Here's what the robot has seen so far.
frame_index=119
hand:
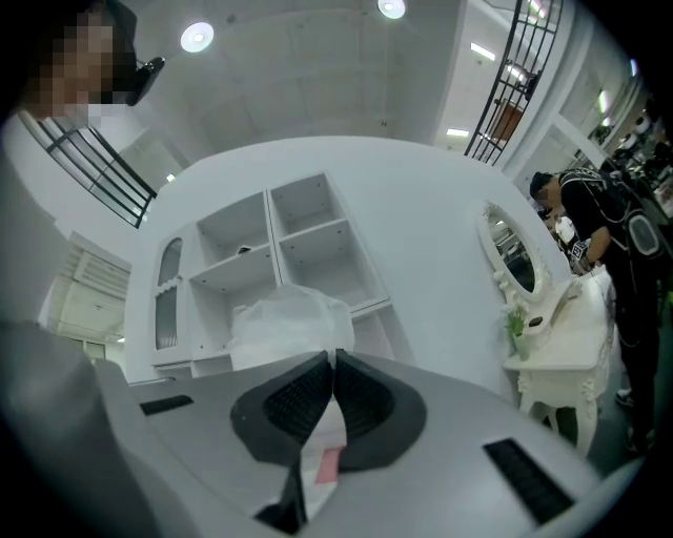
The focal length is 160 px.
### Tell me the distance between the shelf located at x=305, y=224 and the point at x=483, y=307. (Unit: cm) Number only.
99.5

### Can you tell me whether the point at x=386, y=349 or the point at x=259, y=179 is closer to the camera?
point at x=386, y=349

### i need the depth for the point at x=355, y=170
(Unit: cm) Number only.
98.8

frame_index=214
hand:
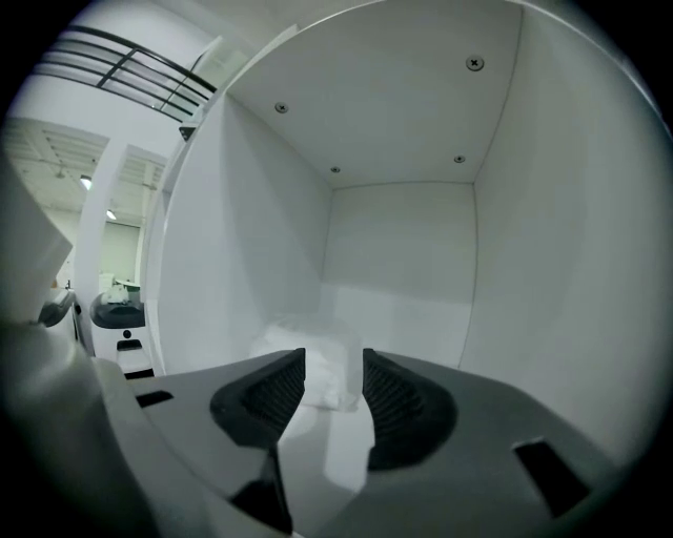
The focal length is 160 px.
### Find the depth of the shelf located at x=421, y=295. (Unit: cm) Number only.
21.1

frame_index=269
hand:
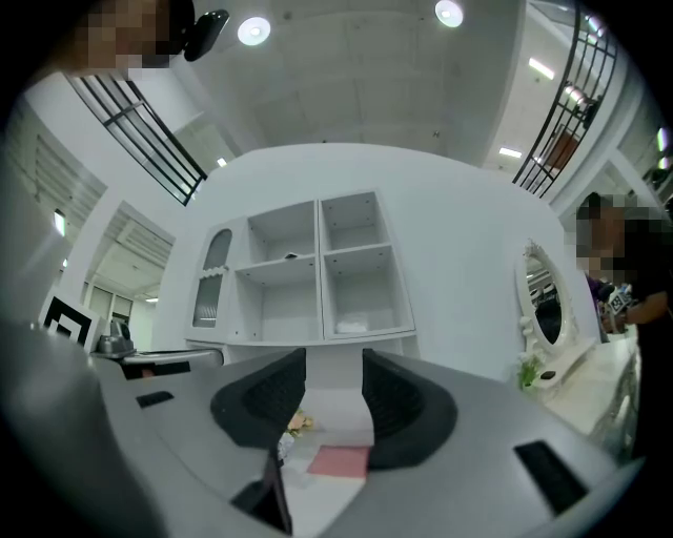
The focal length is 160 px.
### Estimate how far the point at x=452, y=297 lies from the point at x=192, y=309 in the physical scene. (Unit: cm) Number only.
122.4

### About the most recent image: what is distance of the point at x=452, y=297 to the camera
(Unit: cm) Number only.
65.0

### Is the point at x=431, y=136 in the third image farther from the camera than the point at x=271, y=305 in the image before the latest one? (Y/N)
Y.

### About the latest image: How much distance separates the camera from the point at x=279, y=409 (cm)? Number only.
6.6

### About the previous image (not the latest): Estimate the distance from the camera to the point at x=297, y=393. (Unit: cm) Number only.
8.1

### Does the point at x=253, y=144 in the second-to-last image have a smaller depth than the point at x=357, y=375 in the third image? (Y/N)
Y.

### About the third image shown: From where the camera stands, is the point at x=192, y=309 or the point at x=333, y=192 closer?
point at x=192, y=309

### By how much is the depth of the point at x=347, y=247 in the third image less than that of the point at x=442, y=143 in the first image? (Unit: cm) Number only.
251.2

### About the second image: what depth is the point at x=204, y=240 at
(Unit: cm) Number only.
11.3

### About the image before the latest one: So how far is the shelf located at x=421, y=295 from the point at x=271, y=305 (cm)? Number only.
20.4

